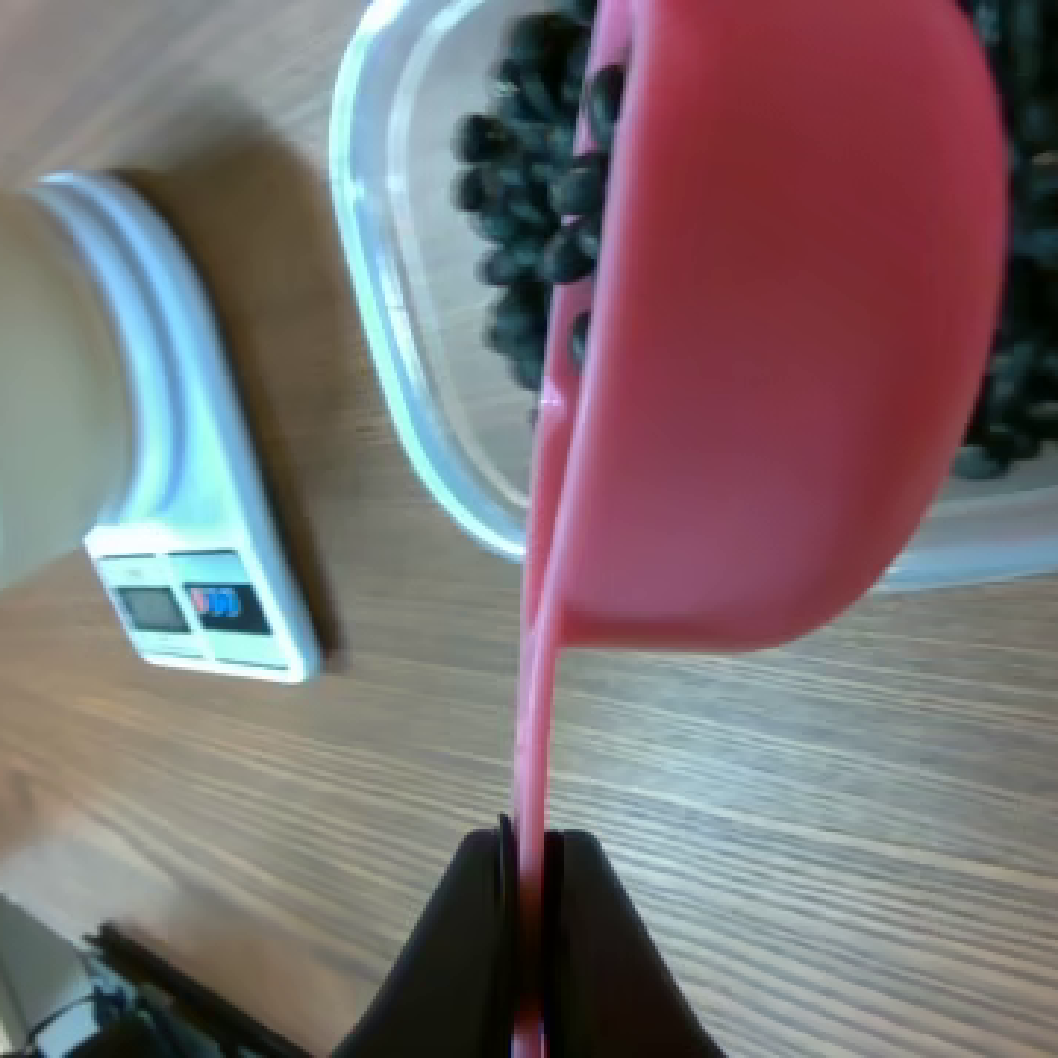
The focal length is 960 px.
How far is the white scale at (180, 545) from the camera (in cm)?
39.4
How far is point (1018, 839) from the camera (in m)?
0.221
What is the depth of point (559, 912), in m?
0.075
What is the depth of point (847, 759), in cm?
24.4
